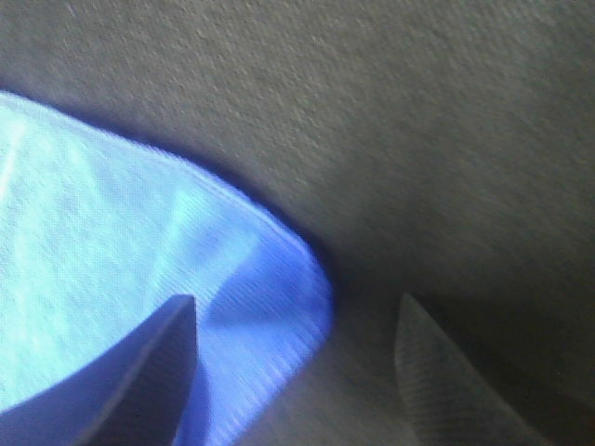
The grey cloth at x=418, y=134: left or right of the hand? right
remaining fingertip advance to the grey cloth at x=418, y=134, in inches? 0.3 in.
